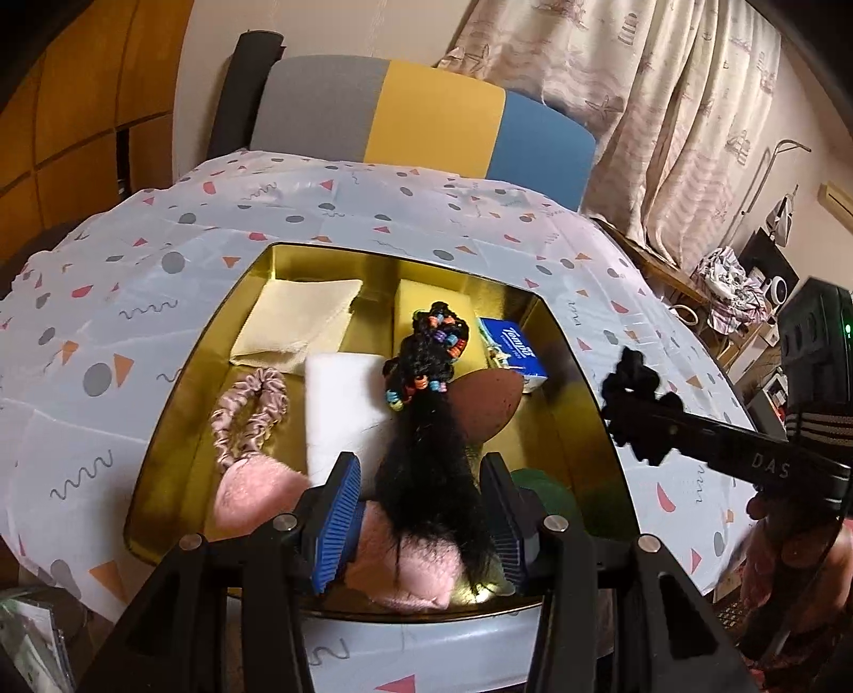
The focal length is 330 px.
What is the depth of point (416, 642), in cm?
13.3
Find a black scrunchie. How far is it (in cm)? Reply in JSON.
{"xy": [640, 389], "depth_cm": 15.4}
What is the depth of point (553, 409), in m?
0.270
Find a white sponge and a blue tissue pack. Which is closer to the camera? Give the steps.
White sponge: at (341, 405), depth ≈ 19.2 cm
Blue tissue pack: at (512, 352), depth ≈ 27.0 cm
Depths: 19.2 < 27.0
Answer: white sponge
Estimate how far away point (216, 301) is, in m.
0.265
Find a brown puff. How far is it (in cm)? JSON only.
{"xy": [485, 405], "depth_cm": 20.3}
